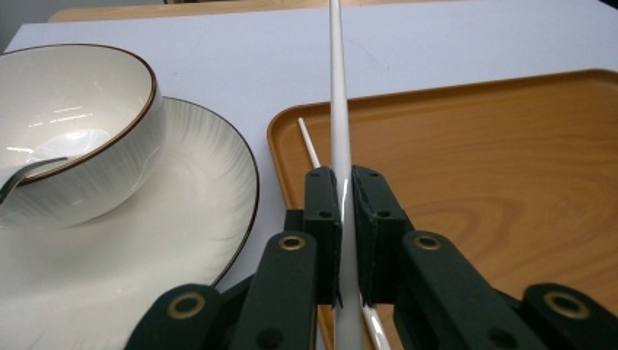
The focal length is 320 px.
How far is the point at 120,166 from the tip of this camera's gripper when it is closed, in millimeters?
101

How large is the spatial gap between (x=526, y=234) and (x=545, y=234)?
0.013 metres

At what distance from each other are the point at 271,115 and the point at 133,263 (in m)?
0.151

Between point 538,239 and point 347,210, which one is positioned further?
point 538,239

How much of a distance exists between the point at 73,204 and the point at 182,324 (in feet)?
0.393

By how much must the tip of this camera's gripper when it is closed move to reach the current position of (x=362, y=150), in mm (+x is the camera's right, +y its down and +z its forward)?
(31, -26, 127)

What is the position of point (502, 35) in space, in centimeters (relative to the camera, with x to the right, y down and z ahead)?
(24.4, -17.7, 39.8)

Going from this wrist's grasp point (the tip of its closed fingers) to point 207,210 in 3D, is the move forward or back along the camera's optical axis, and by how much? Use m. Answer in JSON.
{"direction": "forward", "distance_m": 0.079}

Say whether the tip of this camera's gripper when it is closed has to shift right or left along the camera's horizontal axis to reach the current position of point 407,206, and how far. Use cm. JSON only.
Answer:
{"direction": "right", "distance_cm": 5.5}

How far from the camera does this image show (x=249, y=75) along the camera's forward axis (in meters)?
0.305

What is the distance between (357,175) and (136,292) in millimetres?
132

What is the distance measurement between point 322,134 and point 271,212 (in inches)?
3.18

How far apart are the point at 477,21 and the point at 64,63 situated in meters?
0.465

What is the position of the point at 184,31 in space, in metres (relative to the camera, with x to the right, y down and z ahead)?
(-0.142, -0.163, 0.357)

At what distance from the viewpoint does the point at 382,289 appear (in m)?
0.078

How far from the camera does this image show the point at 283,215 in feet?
0.662

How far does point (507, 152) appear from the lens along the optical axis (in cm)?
24.9

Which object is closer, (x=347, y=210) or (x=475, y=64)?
(x=347, y=210)

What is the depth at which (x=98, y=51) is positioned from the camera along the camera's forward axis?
187mm

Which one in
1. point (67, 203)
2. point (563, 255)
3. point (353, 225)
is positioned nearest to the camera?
point (353, 225)

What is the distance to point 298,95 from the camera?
287 mm

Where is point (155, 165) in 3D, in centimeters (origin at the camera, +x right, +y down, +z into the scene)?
(-8.5, -0.5, 17.3)

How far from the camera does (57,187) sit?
0.413ft

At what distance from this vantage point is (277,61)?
1.064 feet

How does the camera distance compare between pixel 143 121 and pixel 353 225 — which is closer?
pixel 353 225

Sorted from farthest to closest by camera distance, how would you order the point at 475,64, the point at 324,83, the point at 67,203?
the point at 475,64
the point at 324,83
the point at 67,203

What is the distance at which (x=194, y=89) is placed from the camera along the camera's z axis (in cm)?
28.4
